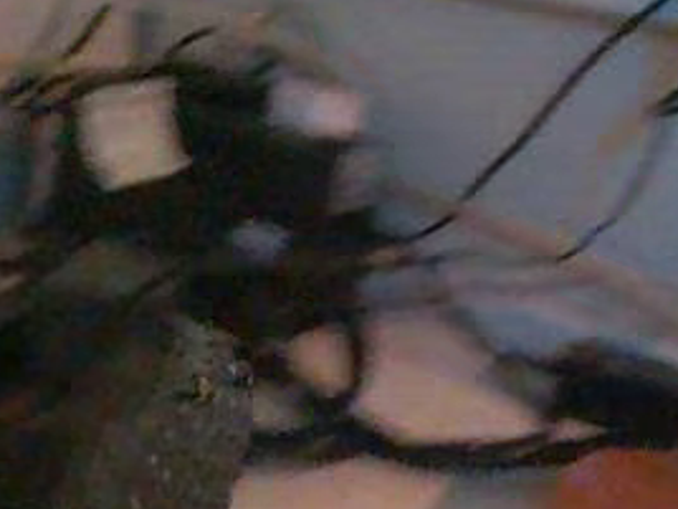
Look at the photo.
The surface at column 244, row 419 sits 9.9 cm from the camera.
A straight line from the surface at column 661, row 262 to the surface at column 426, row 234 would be 13.8 cm long.
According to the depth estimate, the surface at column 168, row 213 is 53.6 cm from the camera.
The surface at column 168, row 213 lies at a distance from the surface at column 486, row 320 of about 17.8 cm.
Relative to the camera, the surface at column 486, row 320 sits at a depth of 56.9 cm.
